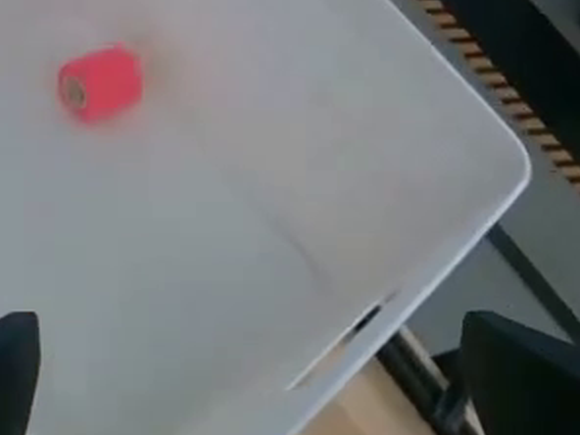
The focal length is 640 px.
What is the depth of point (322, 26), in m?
0.403
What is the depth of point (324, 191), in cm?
47.9
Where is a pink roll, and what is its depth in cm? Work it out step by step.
Pixel: (98, 85)
Opposite edges: (62, 100), (142, 69)
Apparent size = sqrt((142 - 62)**2 + (100 - 69)**2) = 86 px
Real size ~ 6.9 cm
Distance from the camera = focal length * real size / apparent size = 640 * 6.9 / 86 = 51.3 cm
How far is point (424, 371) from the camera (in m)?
0.516
